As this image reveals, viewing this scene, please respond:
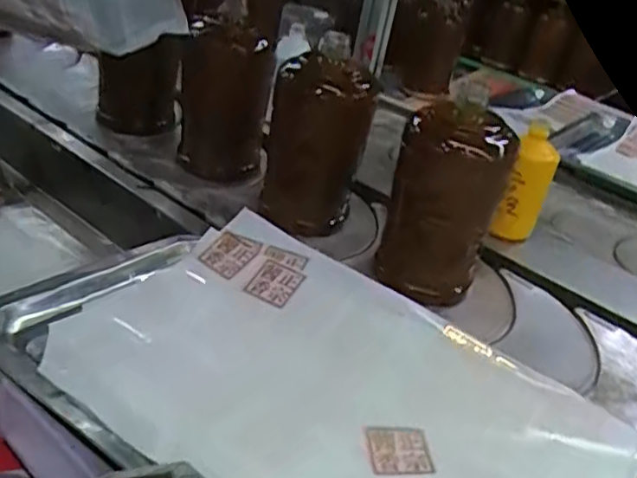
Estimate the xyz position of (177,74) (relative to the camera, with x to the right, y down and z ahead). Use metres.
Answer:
(-0.142, -0.166, 0.644)

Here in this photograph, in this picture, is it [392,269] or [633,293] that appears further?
[633,293]

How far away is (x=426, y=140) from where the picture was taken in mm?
506

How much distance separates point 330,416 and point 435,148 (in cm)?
23.0

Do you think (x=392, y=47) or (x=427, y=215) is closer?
(x=427, y=215)

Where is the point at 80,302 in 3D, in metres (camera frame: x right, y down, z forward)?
(-0.149, 0.040, 0.400)

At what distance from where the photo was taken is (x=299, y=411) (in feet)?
1.231

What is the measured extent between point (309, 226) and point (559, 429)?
0.307 meters

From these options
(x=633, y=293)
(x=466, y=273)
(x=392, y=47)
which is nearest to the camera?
(x=466, y=273)

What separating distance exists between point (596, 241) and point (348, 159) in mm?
310

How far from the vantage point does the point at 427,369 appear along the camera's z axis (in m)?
0.409

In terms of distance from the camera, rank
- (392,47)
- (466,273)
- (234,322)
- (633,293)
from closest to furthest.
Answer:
(234,322)
(466,273)
(633,293)
(392,47)

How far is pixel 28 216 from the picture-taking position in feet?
1.867

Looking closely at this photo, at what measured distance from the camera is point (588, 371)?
0.509 meters

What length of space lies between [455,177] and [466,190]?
13mm

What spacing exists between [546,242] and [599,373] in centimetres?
19.7

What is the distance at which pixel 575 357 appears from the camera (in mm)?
522

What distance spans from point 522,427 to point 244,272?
21.6cm

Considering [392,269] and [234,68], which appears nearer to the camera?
[392,269]

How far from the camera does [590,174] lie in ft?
2.848

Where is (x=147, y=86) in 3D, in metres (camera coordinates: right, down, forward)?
(-0.170, -0.152, 0.636)

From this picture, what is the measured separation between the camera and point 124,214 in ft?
2.060

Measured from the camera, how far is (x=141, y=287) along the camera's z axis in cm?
43.3
